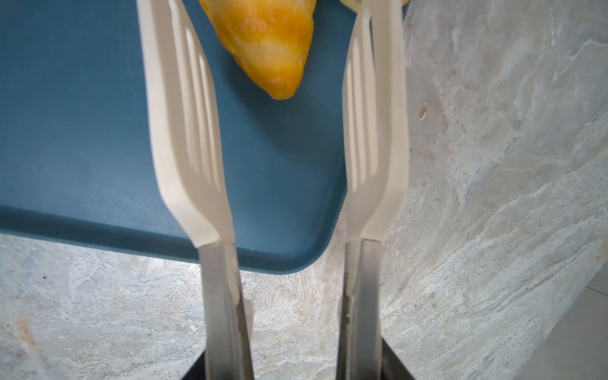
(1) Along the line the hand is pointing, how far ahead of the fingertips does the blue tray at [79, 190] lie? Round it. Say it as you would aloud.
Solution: two inches
